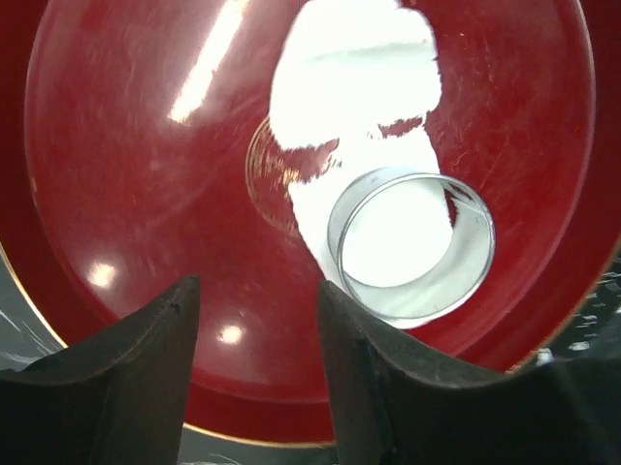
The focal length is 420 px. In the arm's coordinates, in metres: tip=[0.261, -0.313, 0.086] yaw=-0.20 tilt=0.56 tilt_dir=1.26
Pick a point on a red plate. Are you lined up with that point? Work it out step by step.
Red plate: pixel (137, 171)
Spot straight below the gripper: (248, 227)
Offset right in the picture ≈ -0.053 m
Offset up in the picture ≈ 0.029 m
Picture right, in the arm's axes = (cos(yaw), sin(yaw)) = (cos(-0.20), sin(-0.20)) = (0.980, -0.199)
Picture up, in the arm's axes = (-sin(yaw), cos(yaw)) = (0.199, 0.980)
Move = offset right * picture right + offset up * picture up = -0.053 * (0.980, -0.199) + 0.029 * (0.199, 0.980) = (-0.046, 0.039) m
Target = tip + move = (0.261, -0.313) + (-0.046, 0.039) = (0.215, -0.274) m
Distance to move = sqrt((-0.046)^2 + 0.039^2) = 0.060 m
Lined up (within 0.02 m)? 0.060 >= 0.02, so no
